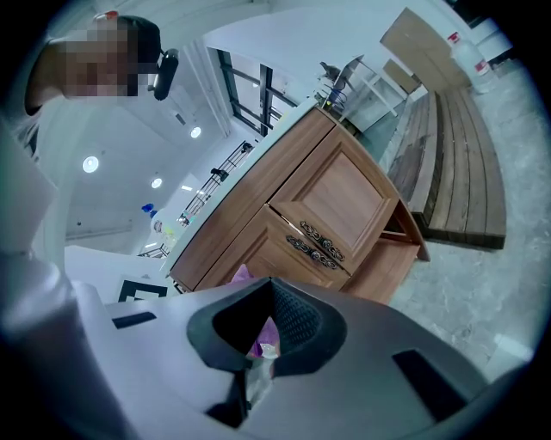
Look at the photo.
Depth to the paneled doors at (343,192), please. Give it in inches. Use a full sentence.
The z-distance from the camera to the paneled doors at (343,192) is 11.3 in.
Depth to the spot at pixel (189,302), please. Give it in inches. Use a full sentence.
The z-distance from the camera to the spot at pixel (189,302) is 2.4 in.
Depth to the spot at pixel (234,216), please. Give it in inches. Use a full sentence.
The z-distance from the camera to the spot at pixel (234,216) is 10.4 in.
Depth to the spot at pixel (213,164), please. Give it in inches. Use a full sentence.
The z-distance from the camera to the spot at pixel (213,164) is 205.9 in.
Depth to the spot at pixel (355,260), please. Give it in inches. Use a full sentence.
The z-distance from the camera to the spot at pixel (355,260) is 11.2 in.
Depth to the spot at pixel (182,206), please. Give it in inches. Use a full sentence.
The z-distance from the camera to the spot at pixel (182,206) is 192.9 in.
